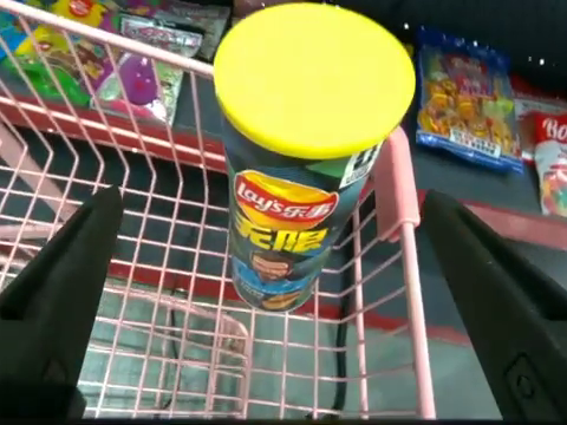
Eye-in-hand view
Relative to the camera, the spot at pixel (286,154) sits at a depth of 12.7 centimeters.
How much farther the spot at pixel (298,213) is than the spot at pixel (249,96) from the camera: 2.9 centimeters.
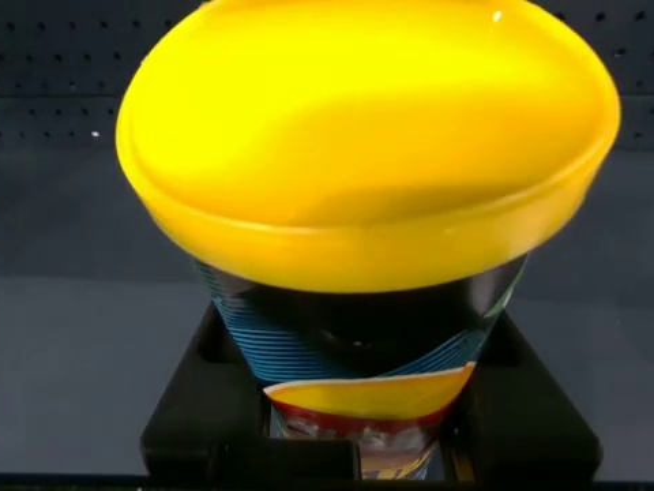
Relative to the camera, the spot at pixel (570,261) sits at a depth of 31.5 centimeters.
